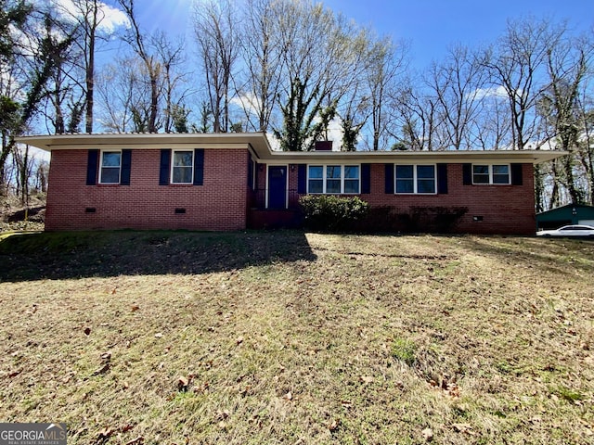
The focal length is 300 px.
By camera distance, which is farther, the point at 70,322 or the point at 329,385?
the point at 70,322

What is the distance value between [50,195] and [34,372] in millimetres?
9971

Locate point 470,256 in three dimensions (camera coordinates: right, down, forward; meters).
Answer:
(3.86, 0.76, 6.61)

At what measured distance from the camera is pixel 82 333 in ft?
12.1

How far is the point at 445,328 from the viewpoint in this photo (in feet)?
12.1

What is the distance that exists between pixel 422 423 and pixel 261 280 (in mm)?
3402

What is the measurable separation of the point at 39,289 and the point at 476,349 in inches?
272

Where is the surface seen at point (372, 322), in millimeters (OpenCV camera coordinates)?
(978, 1289, 3832)

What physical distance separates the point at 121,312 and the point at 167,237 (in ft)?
15.0

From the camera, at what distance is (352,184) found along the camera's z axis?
12.5 m

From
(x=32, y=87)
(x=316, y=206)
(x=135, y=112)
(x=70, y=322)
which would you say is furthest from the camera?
(x=135, y=112)

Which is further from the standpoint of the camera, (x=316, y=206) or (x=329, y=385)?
(x=316, y=206)

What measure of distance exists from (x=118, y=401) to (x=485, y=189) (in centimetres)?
1345

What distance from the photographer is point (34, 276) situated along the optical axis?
6.20 metres

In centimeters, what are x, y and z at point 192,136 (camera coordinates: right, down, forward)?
(-351, -289, 998)

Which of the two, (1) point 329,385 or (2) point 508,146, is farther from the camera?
(2) point 508,146

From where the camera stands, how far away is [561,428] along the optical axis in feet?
7.75

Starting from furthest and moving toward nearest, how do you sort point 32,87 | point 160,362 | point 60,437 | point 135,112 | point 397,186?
1. point 135,112
2. point 32,87
3. point 397,186
4. point 160,362
5. point 60,437

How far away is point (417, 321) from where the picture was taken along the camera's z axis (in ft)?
12.7

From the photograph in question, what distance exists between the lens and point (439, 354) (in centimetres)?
324

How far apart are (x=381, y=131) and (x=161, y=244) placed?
869 inches

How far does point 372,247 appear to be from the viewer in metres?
7.43

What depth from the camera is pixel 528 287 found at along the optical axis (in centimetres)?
479
